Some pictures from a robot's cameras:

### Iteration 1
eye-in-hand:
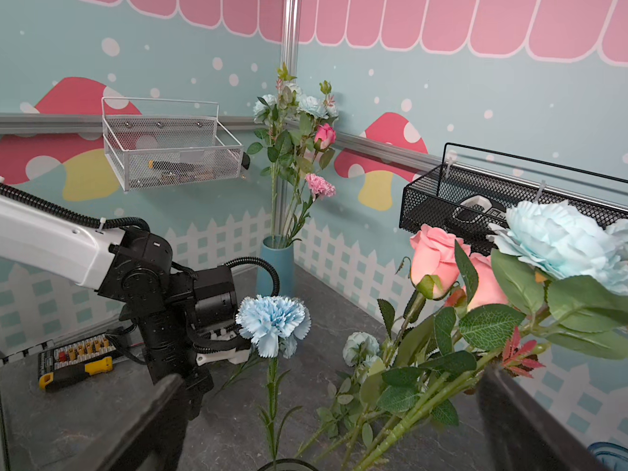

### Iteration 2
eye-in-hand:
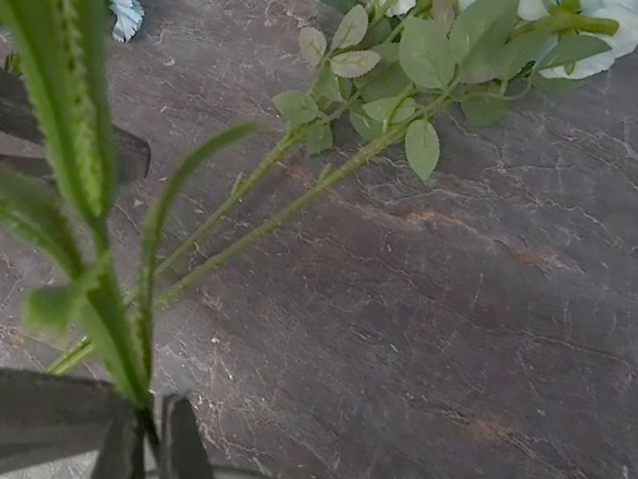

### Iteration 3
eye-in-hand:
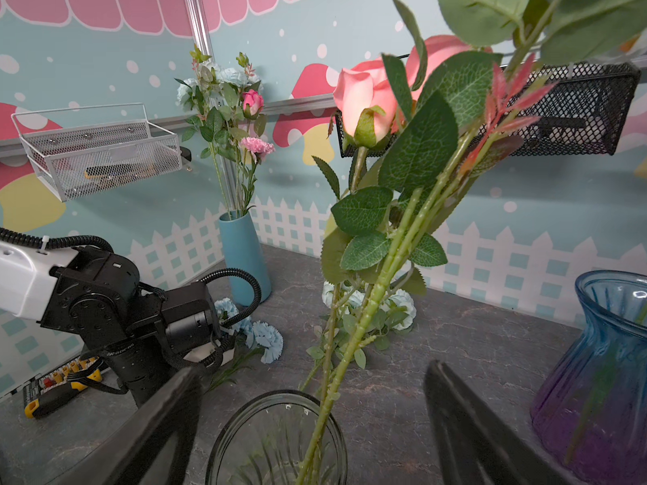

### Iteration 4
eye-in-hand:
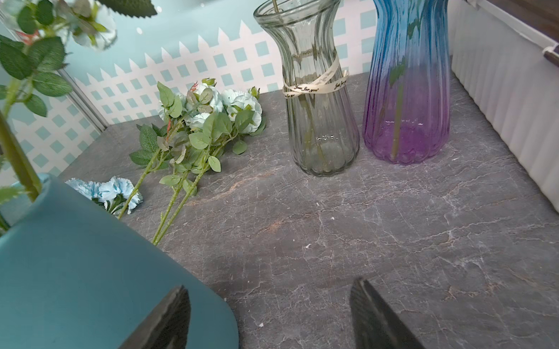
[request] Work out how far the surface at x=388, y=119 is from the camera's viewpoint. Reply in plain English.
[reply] Estimated at 12.3 inches.
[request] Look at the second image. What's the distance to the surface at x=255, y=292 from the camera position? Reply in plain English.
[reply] It's about 13.9 inches away.
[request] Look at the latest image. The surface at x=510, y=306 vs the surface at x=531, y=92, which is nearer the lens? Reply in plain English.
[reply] The surface at x=510, y=306, I think.
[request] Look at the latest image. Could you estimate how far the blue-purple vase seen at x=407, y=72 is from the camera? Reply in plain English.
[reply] Roughly 10.8 inches.
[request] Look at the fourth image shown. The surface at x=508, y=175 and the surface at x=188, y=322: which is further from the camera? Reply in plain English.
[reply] The surface at x=508, y=175 is deeper.
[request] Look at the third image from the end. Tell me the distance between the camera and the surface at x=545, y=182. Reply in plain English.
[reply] Around 16.2 inches.
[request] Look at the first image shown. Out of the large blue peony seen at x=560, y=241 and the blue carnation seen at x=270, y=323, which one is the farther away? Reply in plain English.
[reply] Farther: the blue carnation
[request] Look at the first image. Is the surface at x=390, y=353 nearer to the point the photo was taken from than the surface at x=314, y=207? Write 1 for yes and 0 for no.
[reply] 1
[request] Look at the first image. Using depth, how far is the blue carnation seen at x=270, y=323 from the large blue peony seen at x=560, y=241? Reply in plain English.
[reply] I'd say 8.9 inches.
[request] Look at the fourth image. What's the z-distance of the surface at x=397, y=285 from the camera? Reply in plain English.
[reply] 9.8 inches or so.
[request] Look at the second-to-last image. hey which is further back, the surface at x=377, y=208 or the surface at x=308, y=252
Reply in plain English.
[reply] The surface at x=308, y=252 is further.
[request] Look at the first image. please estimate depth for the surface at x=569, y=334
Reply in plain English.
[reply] The camera is 7.1 inches from the surface at x=569, y=334.
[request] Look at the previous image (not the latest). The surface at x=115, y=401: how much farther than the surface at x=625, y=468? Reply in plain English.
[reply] 6.0 inches behind.
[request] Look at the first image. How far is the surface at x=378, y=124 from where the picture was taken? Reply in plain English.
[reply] Maybe 30.5 inches.
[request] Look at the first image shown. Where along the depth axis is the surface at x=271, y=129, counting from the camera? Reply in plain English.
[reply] About 29.3 inches from the camera.
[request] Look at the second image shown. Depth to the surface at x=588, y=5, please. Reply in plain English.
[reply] 15.4 inches.
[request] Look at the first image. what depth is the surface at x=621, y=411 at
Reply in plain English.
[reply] It's roughly 22.0 inches from the lens.
